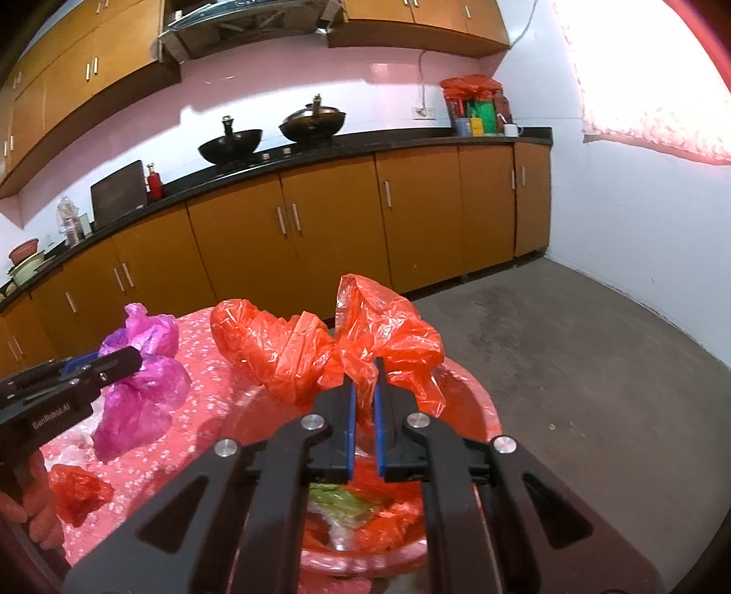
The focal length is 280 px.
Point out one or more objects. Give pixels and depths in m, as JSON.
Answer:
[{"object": "orange plastic bag", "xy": [320, 347], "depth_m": 0.133}, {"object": "red basket", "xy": [484, 407], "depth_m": 0.241}, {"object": "grey floor", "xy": [570, 347], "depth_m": 0.890}]

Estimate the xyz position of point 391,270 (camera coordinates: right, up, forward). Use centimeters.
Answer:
(12.4, 12.8, 126.0)

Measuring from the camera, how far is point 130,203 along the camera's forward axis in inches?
43.59

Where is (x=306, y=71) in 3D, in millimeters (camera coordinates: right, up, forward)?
(-331, 1299, 1193)

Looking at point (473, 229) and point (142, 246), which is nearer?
point (142, 246)

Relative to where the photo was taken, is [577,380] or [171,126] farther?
[171,126]

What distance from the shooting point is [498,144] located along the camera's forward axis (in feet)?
3.769

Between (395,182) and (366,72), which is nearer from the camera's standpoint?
(395,182)

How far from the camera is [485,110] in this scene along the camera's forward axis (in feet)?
4.468

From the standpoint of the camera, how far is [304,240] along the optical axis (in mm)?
1072

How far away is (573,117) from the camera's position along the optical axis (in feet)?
3.218

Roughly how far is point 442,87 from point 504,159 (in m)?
0.762

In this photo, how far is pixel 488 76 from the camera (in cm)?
139.3

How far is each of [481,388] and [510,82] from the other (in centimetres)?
202.7

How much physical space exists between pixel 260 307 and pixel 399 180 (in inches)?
30.95

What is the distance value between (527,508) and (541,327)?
1236mm

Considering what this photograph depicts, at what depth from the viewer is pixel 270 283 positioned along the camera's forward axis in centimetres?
109.8

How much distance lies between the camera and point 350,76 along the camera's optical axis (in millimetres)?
1276
